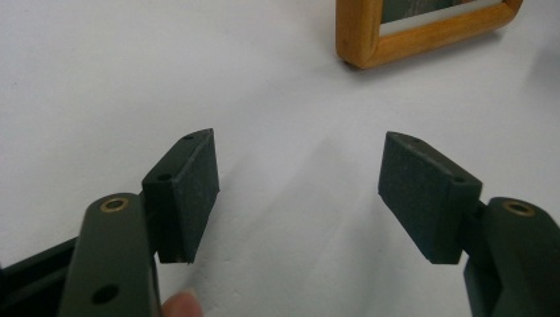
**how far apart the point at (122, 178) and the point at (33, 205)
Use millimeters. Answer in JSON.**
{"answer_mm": 31}

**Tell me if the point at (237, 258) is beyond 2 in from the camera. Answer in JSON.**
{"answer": true}

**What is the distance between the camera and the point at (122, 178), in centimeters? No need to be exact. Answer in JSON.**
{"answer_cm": 11}

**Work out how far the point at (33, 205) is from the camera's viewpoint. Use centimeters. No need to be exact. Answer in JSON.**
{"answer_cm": 11}

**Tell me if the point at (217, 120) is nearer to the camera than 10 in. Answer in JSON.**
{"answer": true}

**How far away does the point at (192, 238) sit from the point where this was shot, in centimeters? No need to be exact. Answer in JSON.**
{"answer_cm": 8}

